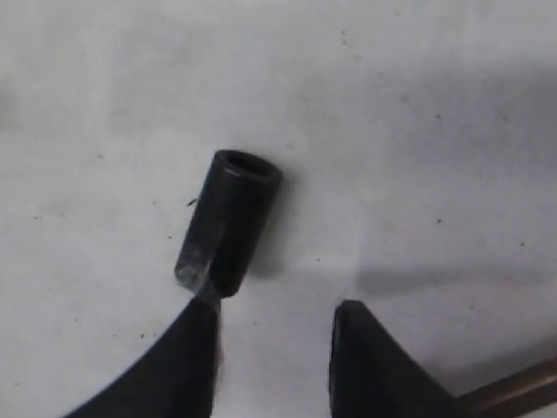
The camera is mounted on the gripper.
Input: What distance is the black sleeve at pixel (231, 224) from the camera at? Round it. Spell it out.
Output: Twelve centimetres.
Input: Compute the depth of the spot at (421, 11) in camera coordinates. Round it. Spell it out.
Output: Twelve centimetres.
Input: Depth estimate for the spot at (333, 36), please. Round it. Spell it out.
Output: Twelve centimetres.
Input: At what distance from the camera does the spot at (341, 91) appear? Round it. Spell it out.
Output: Twelve centimetres.
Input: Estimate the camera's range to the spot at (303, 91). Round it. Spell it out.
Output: Thirteen centimetres.
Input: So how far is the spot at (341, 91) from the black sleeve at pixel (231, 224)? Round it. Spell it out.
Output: Four centimetres.
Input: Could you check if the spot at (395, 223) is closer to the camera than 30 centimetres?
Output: Yes.
